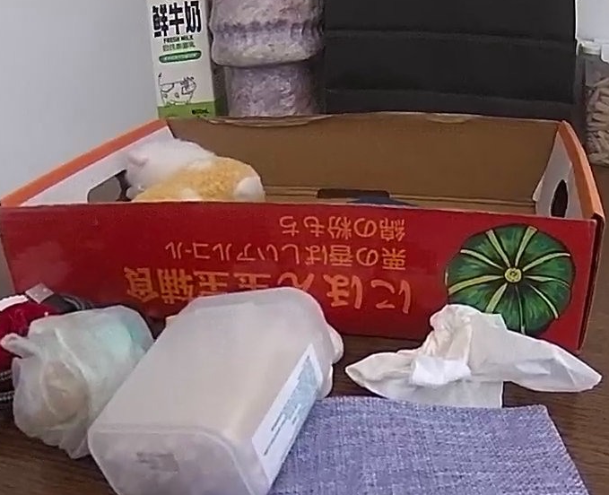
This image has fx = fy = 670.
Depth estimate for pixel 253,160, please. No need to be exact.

0.56 m

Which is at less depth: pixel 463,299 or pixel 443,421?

pixel 443,421

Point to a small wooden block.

I'd need a view that shows the small wooden block, and this one doesn't.

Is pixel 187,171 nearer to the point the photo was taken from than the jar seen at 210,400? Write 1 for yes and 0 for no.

0

